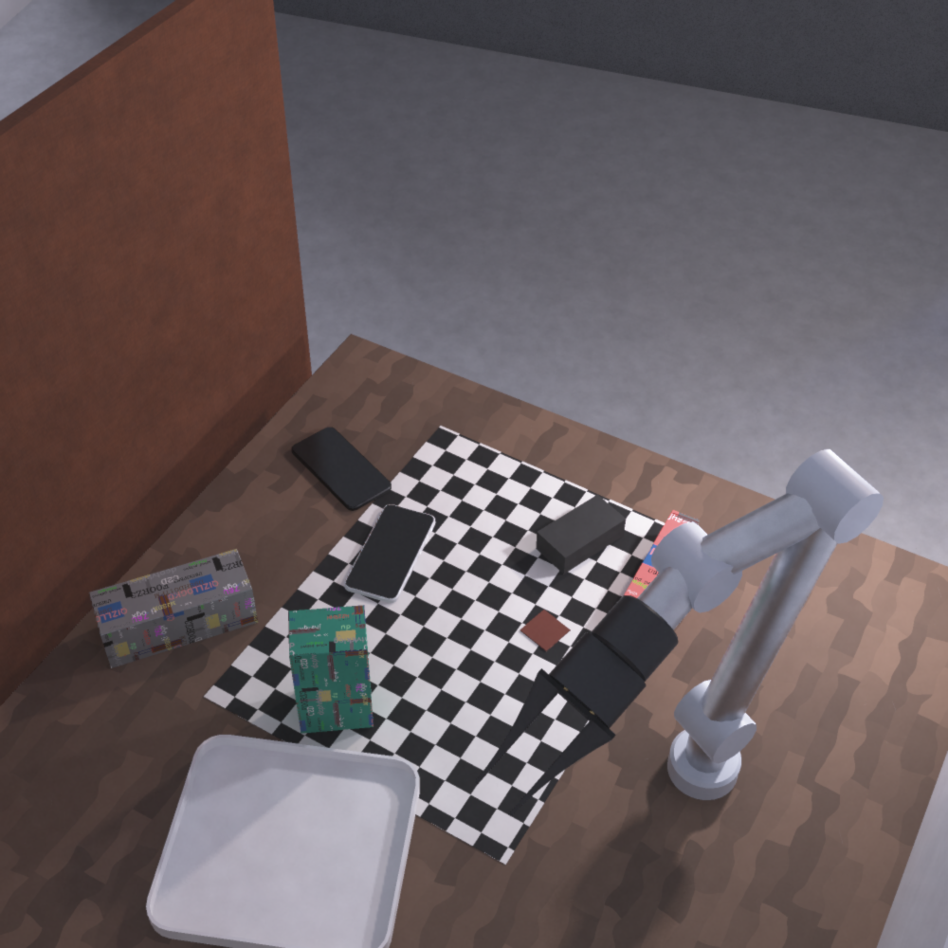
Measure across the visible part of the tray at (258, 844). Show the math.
Physical span: about 26.9 cm
Edges: (169, 832), (405, 864)
Span in the image = sqrt((405 - 169)^2 + (864 - 832)^2) = 238 px
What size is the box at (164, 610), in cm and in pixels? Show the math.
Physical span: about 18.8 cm
Edges: (100, 630), (250, 585)
Span in the image = sqrt((250 - 100)^2 + (630 - 585)^2) = 157 px
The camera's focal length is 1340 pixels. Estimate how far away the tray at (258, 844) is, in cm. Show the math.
Distance = focal length * physical span / span in the image = 1340 * 26.9 / 238 = 151.5 cm
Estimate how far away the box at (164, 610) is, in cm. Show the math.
Distance = focal length * physical span / span in the image = 1340 * 18.8 / 157 = 160.5 cm
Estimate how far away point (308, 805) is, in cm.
154.6
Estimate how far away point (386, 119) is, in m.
4.05
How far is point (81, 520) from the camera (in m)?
1.81
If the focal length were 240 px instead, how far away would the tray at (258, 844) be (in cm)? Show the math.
Distance = focal length * physical span / span in the image = 240 * 26.9 / 238 = 27.1 cm
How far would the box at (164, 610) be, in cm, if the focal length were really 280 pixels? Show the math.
Distance = focal length * physical span / span in the image = 280 * 18.8 / 157 = 33.5 cm
